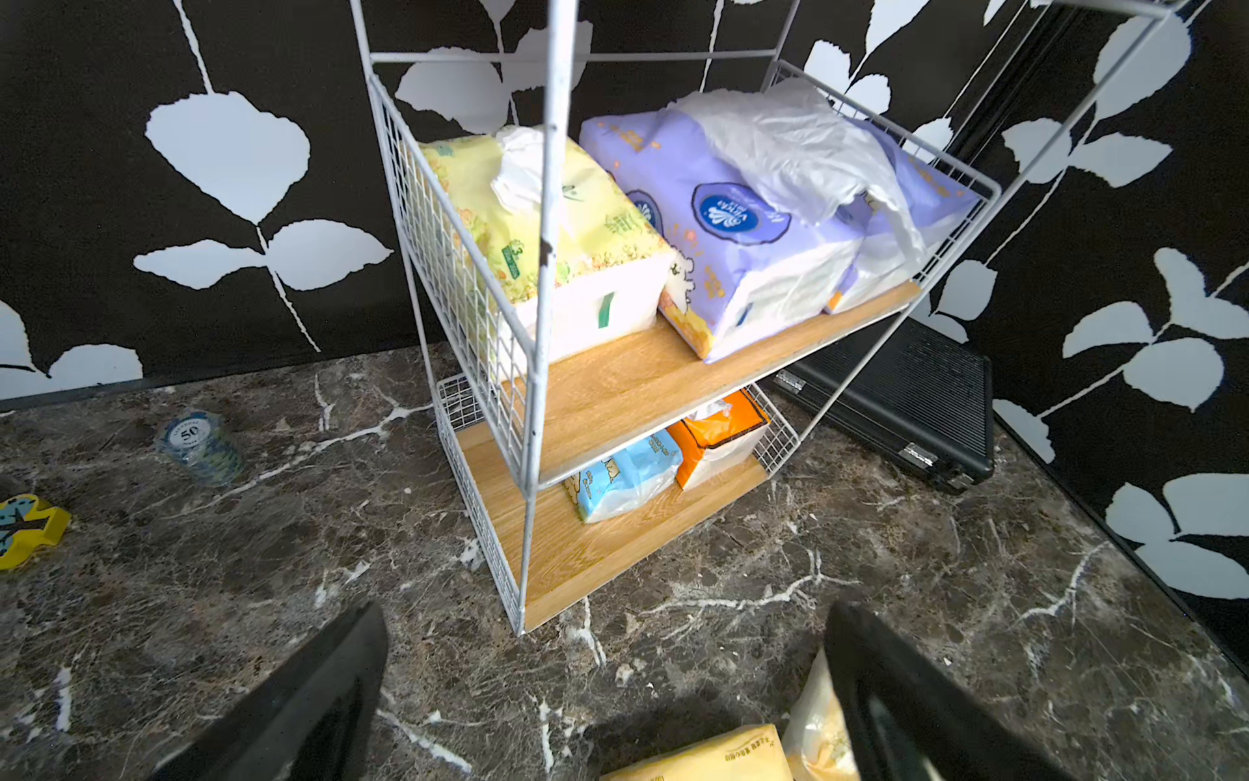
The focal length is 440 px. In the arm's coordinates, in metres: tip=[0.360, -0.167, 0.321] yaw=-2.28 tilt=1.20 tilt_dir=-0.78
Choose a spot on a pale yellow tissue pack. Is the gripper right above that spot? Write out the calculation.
Pale yellow tissue pack: at (743, 755)
Where the gripper would land: (539, 746)
Gap right in the picture ≈ 0.135 m
Gap up in the picture ≈ -0.007 m
Picture right, in the arm's axes = (cos(yaw), sin(yaw)) = (cos(-2.28), sin(-2.28)) = (-0.651, -0.759)
Picture up, in the arm's axes = (-sin(yaw), cos(yaw)) = (0.759, -0.651)
Move = gap right × picture right + gap up × picture up = 0.135 × (-0.651, -0.759) + (-0.007) × (0.759, -0.651) = (-0.093, -0.098) m
Target = tip + move = (0.360, -0.167) + (-0.093, -0.098) = (0.267, -0.265) m
Distance to move = √((-0.093)² + (-0.098)²) = 0.135 m
Lined up (within 0.02 m)? 0.135 ≥ 0.02, so no
